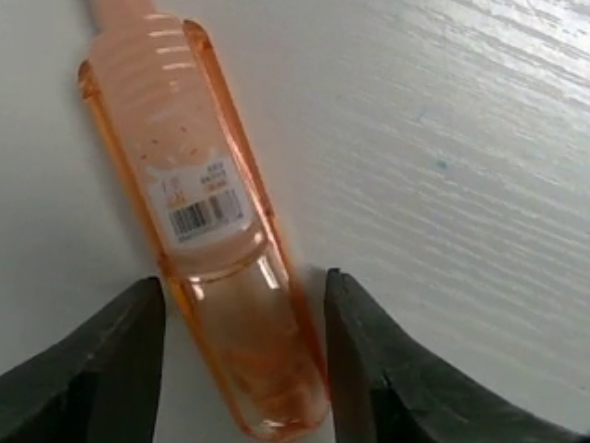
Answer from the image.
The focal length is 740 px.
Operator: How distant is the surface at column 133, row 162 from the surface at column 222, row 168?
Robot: They're about 0.017 m apart.
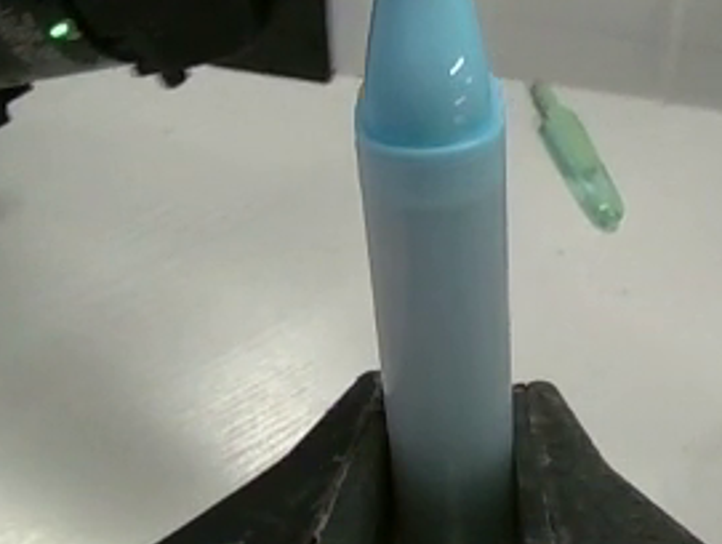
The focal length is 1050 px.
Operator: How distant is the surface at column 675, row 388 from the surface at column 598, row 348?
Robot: They're about 0.050 m apart.
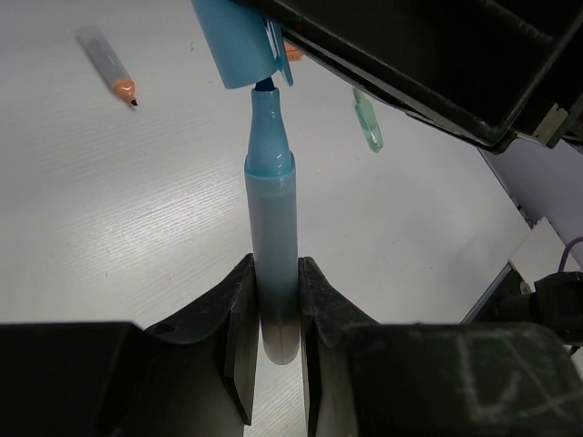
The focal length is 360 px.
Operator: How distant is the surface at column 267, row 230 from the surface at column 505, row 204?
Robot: They're about 0.701 m apart.
